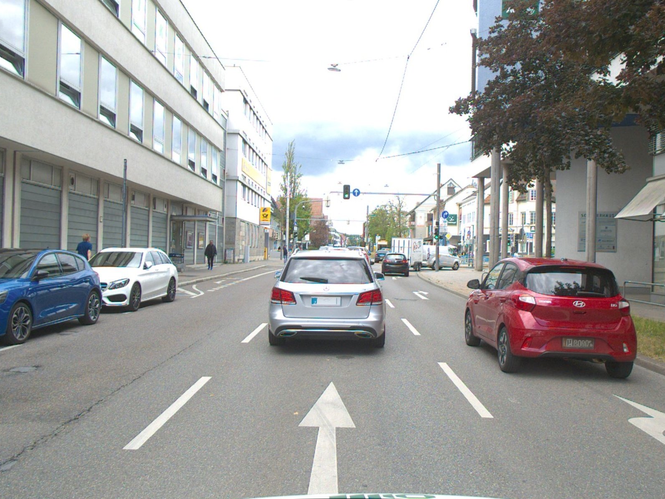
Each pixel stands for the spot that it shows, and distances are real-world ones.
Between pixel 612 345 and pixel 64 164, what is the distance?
61.7 ft

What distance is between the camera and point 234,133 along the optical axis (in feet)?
176

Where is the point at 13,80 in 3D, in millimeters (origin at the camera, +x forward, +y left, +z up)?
(17261, 8122, 4113)

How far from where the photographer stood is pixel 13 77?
56.5 ft

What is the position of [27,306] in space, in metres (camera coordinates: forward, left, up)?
(10.85, 4.88, -0.86)

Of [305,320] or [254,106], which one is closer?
[305,320]

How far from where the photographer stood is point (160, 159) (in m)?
31.1

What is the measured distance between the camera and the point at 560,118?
1693 centimetres

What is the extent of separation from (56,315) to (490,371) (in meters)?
7.45

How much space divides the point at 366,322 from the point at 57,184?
16.4 m

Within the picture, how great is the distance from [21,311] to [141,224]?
21483 mm

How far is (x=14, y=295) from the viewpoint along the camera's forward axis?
10.5 meters

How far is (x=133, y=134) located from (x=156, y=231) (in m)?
6.03

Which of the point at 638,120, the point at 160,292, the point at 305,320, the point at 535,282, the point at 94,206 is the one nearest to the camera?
the point at 535,282

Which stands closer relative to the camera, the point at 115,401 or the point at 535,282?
the point at 115,401

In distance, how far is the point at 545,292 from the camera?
8159 millimetres

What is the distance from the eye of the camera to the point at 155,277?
1745cm

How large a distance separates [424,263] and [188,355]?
46.9m

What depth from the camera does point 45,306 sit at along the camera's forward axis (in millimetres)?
11396

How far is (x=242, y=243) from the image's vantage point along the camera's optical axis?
56.6 m

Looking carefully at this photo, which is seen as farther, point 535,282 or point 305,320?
point 305,320

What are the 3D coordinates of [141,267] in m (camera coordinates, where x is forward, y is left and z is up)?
(16.81, 4.75, -0.43)

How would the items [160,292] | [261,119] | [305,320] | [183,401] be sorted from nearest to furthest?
[183,401] → [305,320] → [160,292] → [261,119]
